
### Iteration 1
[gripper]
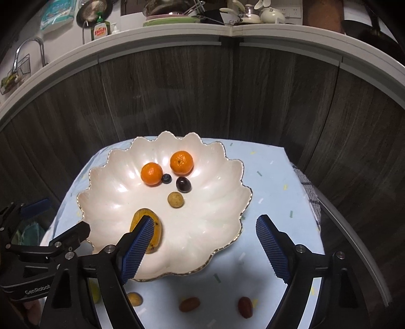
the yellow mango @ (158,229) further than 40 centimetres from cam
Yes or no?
No.
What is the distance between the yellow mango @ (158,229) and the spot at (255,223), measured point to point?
Estimated: 15.6 centimetres.
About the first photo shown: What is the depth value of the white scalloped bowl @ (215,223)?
Around 23.3 centimetres.
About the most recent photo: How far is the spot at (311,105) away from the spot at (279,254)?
Around 35.9 centimetres, point to point.

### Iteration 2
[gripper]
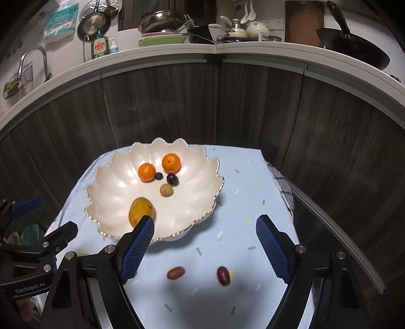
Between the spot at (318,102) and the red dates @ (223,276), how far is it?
Approximately 39.8 centimetres.
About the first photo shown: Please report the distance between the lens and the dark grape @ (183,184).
Approximately 27.5 centimetres.
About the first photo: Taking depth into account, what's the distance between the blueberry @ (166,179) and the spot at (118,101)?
I get 31.4 centimetres.
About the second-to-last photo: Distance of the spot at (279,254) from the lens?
The spot at (279,254) sits about 7.3 centimetres away.
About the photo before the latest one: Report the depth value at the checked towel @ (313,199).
I'd say 26.9 centimetres.
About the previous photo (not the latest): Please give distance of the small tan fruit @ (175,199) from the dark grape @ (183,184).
Looks like 3.5 centimetres.
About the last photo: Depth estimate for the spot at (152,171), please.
Approximately 34.8 centimetres.
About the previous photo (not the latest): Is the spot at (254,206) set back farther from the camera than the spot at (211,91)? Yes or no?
No.
